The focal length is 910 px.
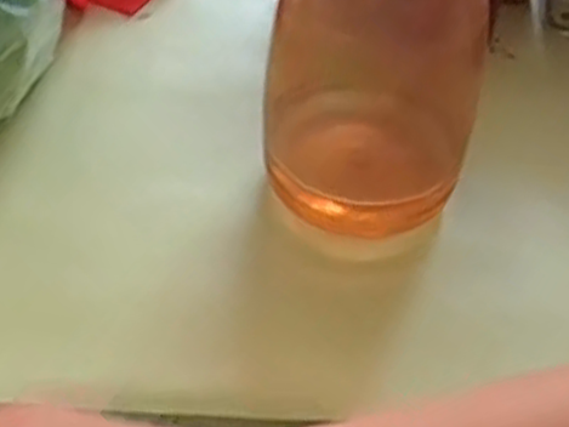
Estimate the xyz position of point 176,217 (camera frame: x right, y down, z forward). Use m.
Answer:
(-0.065, 0.002, 0.552)

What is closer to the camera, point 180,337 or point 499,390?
point 499,390

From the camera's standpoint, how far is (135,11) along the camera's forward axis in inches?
27.59

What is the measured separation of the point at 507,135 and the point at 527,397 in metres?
0.359

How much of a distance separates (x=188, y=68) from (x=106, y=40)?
0.238 ft

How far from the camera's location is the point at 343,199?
0.534 meters

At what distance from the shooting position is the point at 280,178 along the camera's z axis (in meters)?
0.545

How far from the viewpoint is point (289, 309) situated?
1.685 ft

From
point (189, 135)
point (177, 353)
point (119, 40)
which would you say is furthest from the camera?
point (119, 40)

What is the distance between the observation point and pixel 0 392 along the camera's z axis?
48.4 centimetres

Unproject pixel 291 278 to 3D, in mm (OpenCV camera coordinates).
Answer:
(4, 37, 528)

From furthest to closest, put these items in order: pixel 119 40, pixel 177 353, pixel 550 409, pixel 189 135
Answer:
1. pixel 119 40
2. pixel 189 135
3. pixel 177 353
4. pixel 550 409

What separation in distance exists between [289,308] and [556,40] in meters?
0.341

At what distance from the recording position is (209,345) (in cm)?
49.5

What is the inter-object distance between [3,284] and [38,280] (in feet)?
0.066

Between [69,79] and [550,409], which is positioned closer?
[550,409]

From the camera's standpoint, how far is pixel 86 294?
20.72 inches

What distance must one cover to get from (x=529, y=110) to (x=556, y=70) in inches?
2.06

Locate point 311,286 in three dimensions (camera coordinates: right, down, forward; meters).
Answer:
(0.015, 0.042, 0.524)

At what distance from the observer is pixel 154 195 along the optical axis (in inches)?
22.40

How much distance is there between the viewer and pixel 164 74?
0.656m

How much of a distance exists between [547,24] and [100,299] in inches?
16.42

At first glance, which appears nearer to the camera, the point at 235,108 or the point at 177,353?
the point at 177,353
